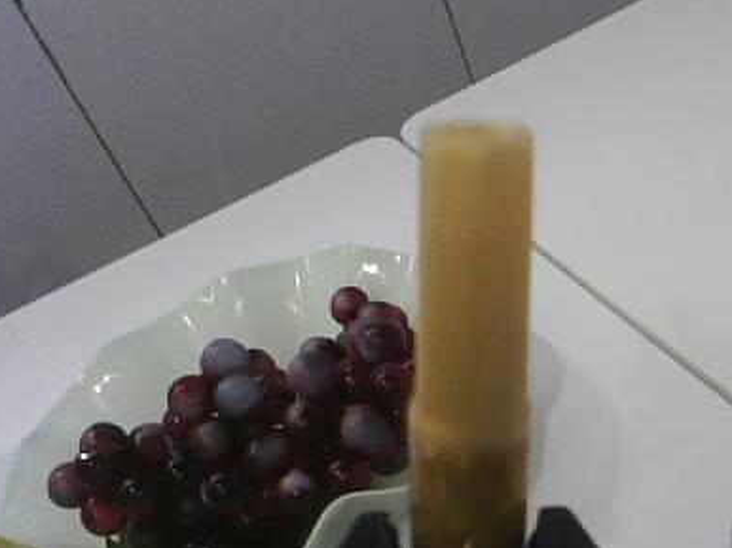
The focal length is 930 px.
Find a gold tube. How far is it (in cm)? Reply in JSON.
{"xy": [475, 239], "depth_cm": 9.4}
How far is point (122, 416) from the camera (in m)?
0.469
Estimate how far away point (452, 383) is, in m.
0.100
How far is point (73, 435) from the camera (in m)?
0.448
